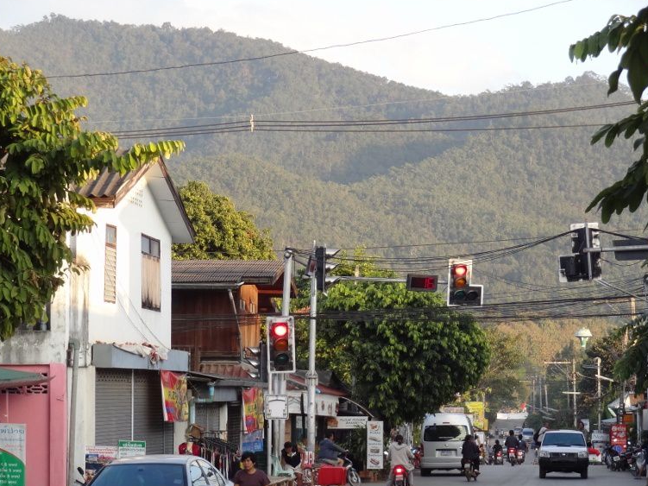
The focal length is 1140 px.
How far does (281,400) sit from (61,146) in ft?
52.5

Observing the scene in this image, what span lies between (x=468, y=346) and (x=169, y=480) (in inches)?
1208

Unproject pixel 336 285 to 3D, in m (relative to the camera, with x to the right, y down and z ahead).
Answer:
(0.52, 1.70, 45.71)

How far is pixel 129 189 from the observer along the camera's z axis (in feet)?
81.8

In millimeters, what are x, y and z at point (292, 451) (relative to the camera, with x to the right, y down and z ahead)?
(-892, 5834, 31767)

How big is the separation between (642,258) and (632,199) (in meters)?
19.7

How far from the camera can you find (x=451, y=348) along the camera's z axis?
144 feet

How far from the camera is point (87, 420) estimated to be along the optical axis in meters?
22.5

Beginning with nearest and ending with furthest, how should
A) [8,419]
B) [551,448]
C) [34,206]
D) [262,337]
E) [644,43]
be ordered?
[644,43], [34,206], [8,419], [551,448], [262,337]

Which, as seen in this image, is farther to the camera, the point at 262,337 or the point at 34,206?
the point at 262,337

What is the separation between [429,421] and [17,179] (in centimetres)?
3444

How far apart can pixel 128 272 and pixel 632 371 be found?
37.1ft

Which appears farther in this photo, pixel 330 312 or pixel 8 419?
pixel 330 312

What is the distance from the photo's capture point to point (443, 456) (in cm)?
4407

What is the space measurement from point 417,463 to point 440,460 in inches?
255

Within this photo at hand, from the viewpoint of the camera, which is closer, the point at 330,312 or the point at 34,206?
the point at 34,206

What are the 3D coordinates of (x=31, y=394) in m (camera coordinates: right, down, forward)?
(-5.67, 2.94, 22.05)

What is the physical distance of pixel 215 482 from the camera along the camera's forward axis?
16.9 meters

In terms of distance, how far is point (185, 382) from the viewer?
91.0 feet

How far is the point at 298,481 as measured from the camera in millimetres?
31608

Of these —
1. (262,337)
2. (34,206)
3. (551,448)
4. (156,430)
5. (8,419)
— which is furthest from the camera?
(262,337)

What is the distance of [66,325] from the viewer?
883 inches

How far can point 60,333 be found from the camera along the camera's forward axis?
22.2m
